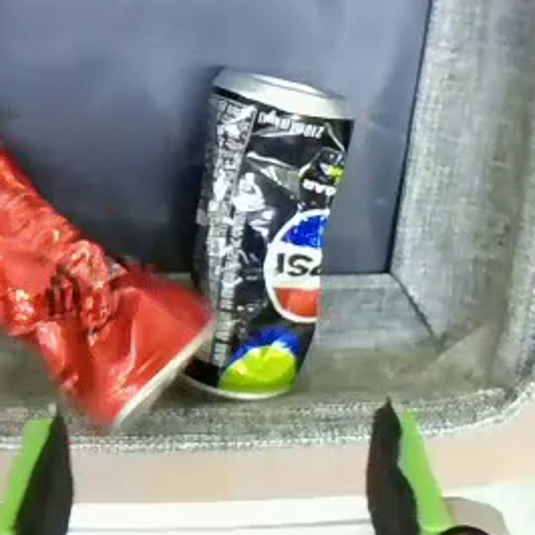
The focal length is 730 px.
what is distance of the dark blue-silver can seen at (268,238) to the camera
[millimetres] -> I'd say 245 millimetres.
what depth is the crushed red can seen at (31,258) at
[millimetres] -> The camera is 240 millimetres from the crushed red can seen at (31,258).
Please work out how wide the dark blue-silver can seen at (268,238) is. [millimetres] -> Somewhere near 44 millimetres.
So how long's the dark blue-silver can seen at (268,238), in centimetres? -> Roughly 11.3 centimetres.
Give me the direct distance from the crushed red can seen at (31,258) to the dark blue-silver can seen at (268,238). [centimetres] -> Around 8.0 centimetres, point to point.
